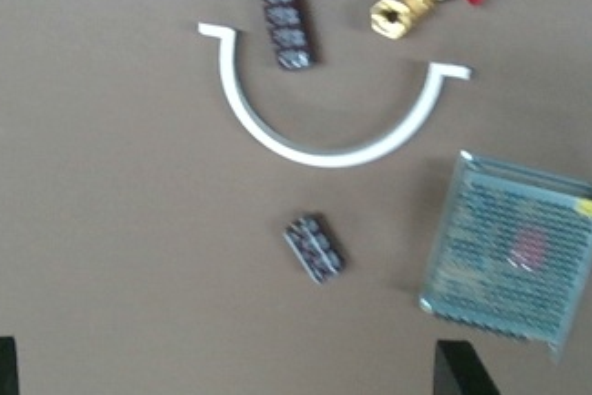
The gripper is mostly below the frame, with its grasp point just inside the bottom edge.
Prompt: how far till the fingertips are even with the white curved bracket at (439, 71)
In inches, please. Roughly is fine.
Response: 14 in

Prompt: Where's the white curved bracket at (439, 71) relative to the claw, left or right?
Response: Right

